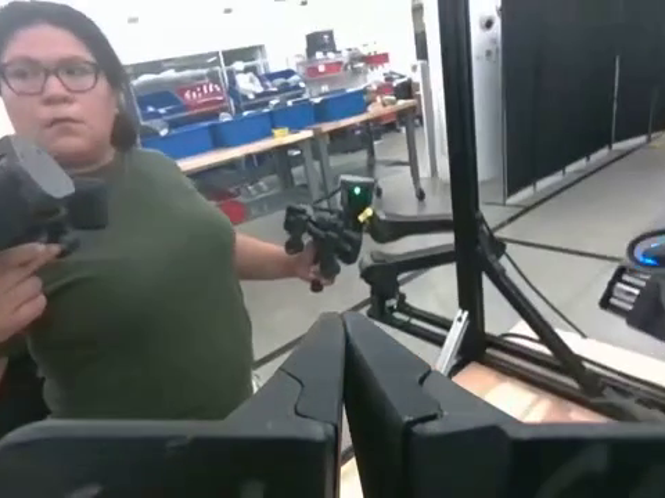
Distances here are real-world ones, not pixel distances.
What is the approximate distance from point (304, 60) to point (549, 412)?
14.145 feet

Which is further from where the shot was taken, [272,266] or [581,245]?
[581,245]

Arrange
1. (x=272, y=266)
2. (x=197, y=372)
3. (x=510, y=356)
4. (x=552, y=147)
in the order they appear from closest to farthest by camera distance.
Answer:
(x=197, y=372)
(x=510, y=356)
(x=272, y=266)
(x=552, y=147)

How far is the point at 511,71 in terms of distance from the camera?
12.911ft

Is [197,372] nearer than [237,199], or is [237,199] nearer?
[197,372]

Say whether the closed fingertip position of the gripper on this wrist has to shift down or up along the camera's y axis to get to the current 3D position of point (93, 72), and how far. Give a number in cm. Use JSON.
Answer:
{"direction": "up", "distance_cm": 28.7}

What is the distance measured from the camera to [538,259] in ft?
10.633

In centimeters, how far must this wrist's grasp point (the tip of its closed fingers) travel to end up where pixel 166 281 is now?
65.1

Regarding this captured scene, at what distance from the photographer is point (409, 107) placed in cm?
438.3

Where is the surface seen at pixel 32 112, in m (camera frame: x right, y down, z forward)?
(-0.440, -0.200, 0.622)

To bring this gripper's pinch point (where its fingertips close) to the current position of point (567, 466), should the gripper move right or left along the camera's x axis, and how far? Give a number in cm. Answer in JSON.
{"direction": "right", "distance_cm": 1.7}

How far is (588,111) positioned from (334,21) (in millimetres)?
2622

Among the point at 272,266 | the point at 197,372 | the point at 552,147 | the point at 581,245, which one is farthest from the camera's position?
the point at 552,147

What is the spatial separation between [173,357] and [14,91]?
18.33 inches

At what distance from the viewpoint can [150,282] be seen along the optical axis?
2.231 feet

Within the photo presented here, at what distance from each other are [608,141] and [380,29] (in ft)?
8.447

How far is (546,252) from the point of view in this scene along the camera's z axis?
131.36 inches

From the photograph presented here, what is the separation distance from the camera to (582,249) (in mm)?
3221

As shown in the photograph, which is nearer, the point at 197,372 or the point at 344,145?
the point at 197,372

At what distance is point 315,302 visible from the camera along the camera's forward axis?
3.048 metres

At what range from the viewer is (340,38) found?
4674mm

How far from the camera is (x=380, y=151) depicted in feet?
16.065

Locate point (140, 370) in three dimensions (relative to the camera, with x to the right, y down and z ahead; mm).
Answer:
(-307, 193, 692)

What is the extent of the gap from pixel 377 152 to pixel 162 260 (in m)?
4.389

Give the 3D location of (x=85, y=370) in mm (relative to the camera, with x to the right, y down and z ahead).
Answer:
(-380, 186, 658)

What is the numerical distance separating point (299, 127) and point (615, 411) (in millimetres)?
3289

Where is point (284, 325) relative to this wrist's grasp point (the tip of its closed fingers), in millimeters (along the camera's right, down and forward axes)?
(-308, 464, 2702)
